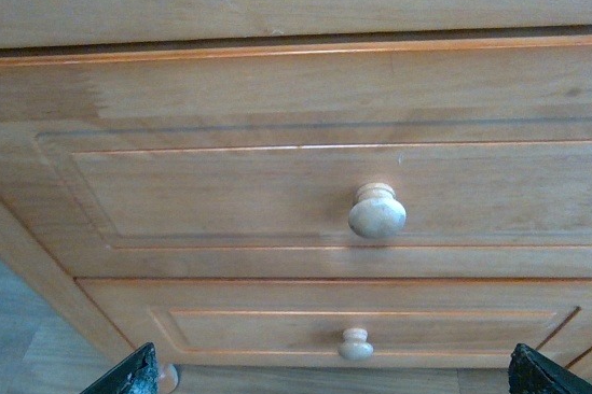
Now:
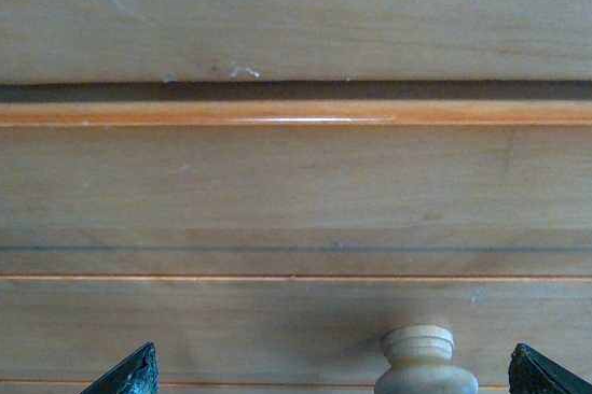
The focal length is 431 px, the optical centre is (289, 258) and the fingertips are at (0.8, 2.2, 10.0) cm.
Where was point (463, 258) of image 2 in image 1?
[389, 130]
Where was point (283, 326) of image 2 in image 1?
[296, 186]
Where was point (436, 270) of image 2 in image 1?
[376, 139]
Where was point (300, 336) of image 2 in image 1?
[306, 194]
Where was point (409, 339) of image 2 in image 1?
[368, 189]
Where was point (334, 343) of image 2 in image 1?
[328, 198]
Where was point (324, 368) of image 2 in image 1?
[322, 225]
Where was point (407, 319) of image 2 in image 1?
[366, 176]
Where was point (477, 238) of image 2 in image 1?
[392, 116]
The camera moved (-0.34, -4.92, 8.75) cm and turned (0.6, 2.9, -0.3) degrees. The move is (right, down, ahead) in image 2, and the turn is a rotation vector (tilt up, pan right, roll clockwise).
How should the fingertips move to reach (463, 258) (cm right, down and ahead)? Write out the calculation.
Match in image 1: (389, 130)
Lens distortion: small
Corrected for the turn = (389, 130) rotated by (-0.6, -2.9, 0.3) degrees = (367, 137)
Shift in y = 137 - 258 = -121 px
Pixels from centre = 137 - 258 = -121 px
Depth = (focal length * move down - pixels from centre * move ahead) / shift = (431 * (-4.92) - (-121) * 8.75) / (-121) = (-2120.52 - (-1058.75)) / (-121) = -1061.77 / (-121) = 8.8 cm
Right of the camera = (x - centre x) * depth / focal length = (463 - 289) * 8.8 / 431 = 3.6 cm
Down from the camera = (y - centre y) * depth / focal length = (258 - 258) * 8.8 / 431 = 0.0 cm
From the fingertips = (right, down, depth) - fingertips = (3.6, 0.0, 8.8) - (0.8, 2.2, 10.0) = (2.8, -2.2, -1.2) cm
Is that point where the fingertips would close? no
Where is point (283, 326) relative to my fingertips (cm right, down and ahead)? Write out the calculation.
Match in image 1: (296, 186)
Lens distortion: small
Corrected for the turn = (296, 186) rotated by (-0.6, -2.9, 0.3) degrees = (275, 191)
Shift in y = 191 - 326 = -135 px
Pixels from centre = 191 - 258 = -67 px
Depth = (focal length * move down - pixels from centre * move ahead) / shift = (431 * (-4.92) - (-67) * 8.75) / (-135) = (-2120.52 - (-586.25)) / (-135) = -1534.27 / (-135) = 11.4 cm
Right of the camera = (x - centre x) * depth / focal length = (283 - 289) * 11.4 / 431 = -0.2 cm
Down from the camera = (y - centre y) * depth / focal length = (326 - 258) * 11.4 / 431 = 1.8 cm
From the fingertips = (right, down, depth) - fingertips = (-0.2, 1.8, 11.4) - (0.8, 2.2, 10.0) = (-1.0, -0.4, 1.4) cm
Is that point where the fingertips would close? maybe
